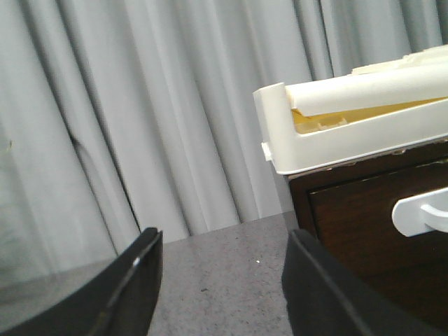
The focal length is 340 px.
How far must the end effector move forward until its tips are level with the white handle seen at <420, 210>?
12.8 cm.

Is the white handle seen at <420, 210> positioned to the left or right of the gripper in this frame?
Right.

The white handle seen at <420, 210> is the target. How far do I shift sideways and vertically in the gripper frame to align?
14.8 cm right / 5.8 cm down.

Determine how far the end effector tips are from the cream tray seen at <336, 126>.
18.9 cm.

